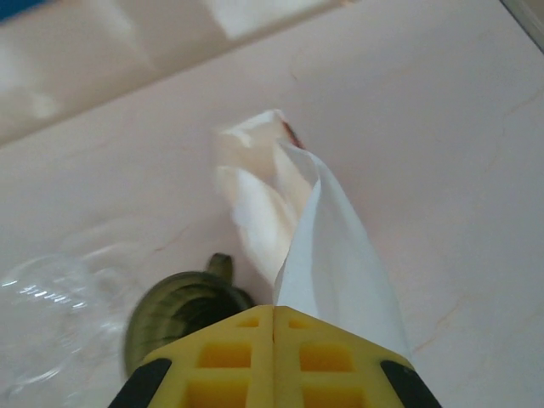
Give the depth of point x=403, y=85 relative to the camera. 0.362 meters.
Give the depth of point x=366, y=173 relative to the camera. 0.338 meters.
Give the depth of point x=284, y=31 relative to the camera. 0.423 meters.
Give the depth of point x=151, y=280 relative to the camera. 0.352 meters.
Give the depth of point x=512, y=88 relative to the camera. 0.334 meters.
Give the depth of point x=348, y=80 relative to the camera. 0.378 meters.
